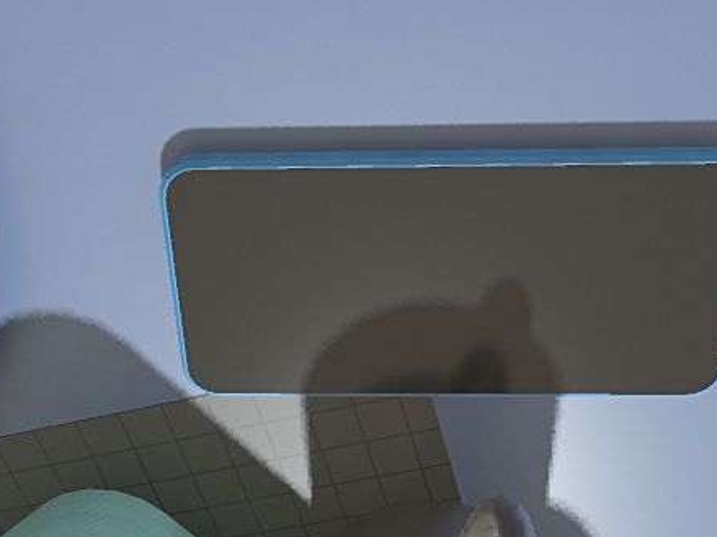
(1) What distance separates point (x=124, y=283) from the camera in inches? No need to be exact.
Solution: 12
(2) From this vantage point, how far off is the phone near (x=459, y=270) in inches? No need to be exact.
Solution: 11
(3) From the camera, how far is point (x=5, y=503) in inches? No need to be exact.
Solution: 14
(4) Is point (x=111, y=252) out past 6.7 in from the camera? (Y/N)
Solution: Y
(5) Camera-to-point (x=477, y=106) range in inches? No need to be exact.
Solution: 11
